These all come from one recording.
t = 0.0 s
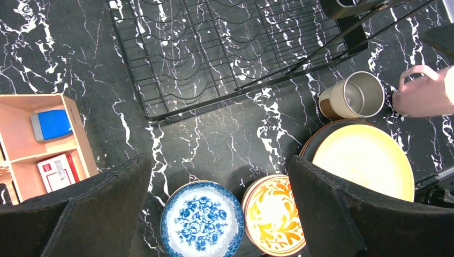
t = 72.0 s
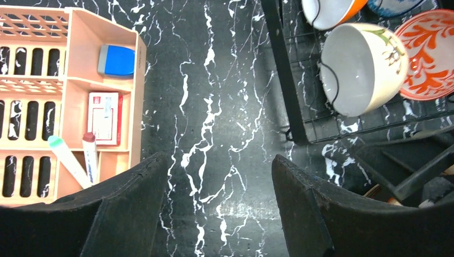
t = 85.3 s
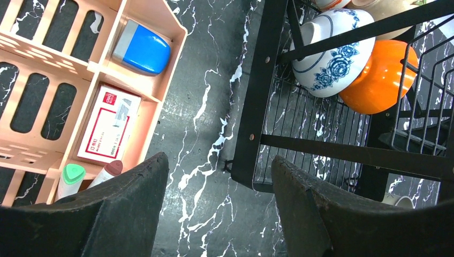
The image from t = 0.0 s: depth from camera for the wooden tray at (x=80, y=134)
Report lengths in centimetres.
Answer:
Estimated at 35.1 cm.
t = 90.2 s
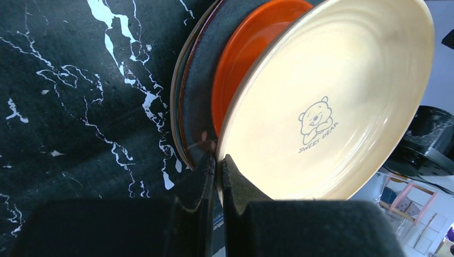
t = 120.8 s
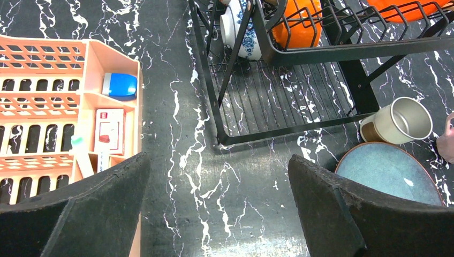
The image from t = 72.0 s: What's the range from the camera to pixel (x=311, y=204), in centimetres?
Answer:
Roughly 8.5 cm from the viewpoint.
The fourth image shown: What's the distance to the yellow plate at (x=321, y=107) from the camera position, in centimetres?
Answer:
I'd say 18.7 cm.
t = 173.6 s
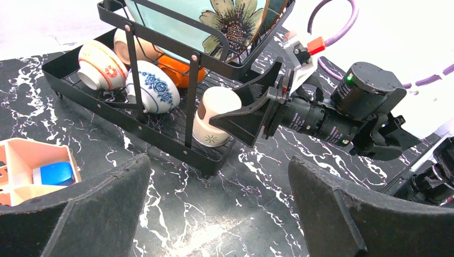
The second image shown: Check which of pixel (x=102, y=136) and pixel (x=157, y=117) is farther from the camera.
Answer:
I think pixel (x=157, y=117).
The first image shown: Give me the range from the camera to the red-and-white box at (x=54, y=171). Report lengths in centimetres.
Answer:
About 32.2 cm.
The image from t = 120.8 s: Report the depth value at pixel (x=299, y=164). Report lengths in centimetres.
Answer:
It's about 13.1 cm away.
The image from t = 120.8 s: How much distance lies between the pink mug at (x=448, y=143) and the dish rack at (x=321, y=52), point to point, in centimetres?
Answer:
Around 45.3 cm, point to point.
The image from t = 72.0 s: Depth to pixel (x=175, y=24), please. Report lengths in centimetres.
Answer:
Roughly 35.9 cm from the viewpoint.
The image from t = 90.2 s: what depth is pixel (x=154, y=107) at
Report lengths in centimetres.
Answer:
Pixel (x=154, y=107) sits about 18.8 cm away.
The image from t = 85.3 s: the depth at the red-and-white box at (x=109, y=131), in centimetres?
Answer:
21.5 cm from the camera.
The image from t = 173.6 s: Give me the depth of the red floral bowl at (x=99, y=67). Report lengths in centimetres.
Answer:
Looks like 44.8 cm.
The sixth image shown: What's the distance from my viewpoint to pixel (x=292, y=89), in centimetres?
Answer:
Maybe 30.3 cm.
